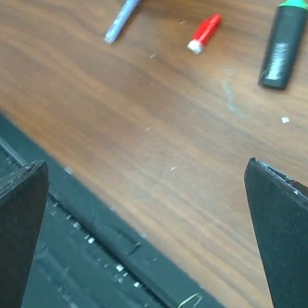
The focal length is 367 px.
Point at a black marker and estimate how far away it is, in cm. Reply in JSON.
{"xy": [285, 45], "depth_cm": 31.3}
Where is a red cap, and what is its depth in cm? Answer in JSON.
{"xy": [205, 32], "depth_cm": 35.3}
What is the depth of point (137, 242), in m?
0.353
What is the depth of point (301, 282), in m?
0.095
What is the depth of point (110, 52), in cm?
41.5
